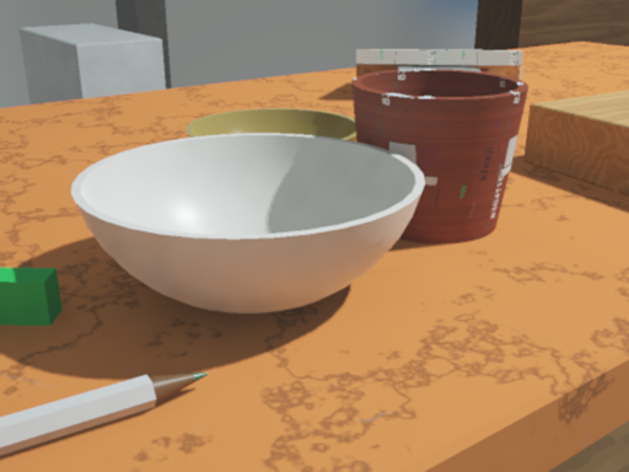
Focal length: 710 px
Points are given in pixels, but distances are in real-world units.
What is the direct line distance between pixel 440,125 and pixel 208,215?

10.2 centimetres

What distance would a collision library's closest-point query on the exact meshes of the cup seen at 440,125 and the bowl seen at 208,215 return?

0.4 centimetres

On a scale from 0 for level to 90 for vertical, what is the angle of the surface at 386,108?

84°

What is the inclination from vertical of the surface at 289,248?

17°

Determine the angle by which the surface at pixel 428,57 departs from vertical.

20°

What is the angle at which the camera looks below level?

22°

